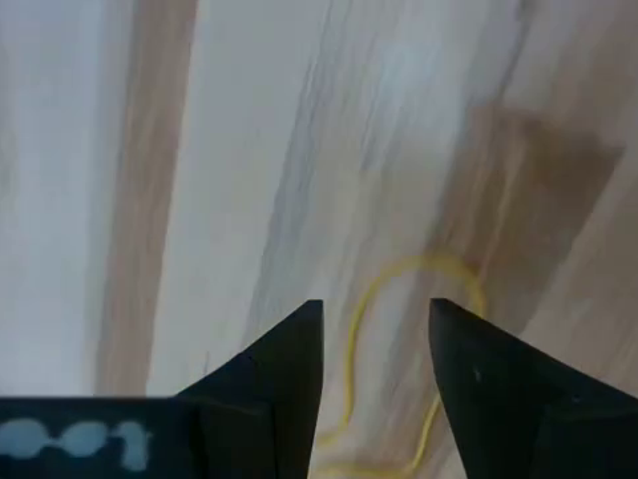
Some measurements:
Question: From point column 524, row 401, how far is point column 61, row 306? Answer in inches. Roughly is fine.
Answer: Best guess: 9 inches.

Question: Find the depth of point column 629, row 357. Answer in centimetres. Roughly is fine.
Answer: Maybe 11 centimetres.

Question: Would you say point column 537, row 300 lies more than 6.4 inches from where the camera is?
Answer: no

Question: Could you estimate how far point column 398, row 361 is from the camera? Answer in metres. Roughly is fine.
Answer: 0.14 metres from the camera.

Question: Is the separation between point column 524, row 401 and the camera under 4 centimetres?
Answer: no

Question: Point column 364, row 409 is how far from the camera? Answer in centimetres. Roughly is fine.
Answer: It's roughly 15 centimetres from the lens.

